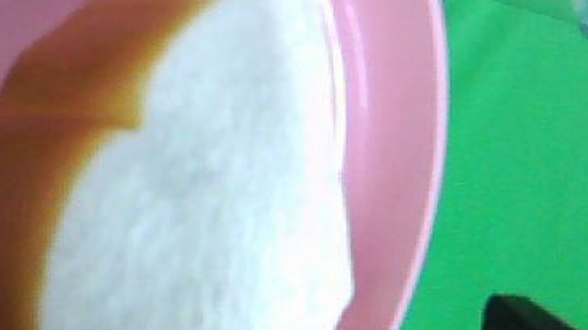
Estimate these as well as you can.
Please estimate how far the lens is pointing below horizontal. 45°
